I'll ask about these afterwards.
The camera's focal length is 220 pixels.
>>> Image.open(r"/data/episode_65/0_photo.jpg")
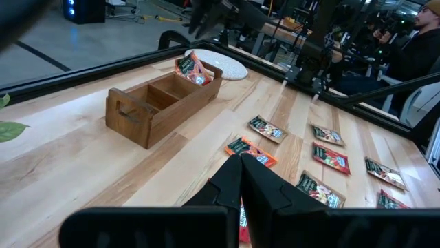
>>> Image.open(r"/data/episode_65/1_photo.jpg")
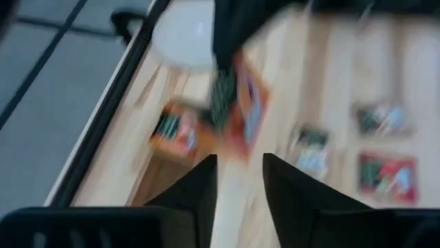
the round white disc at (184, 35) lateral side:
left
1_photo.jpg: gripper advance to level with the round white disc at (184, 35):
398 millimeters
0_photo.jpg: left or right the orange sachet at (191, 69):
left
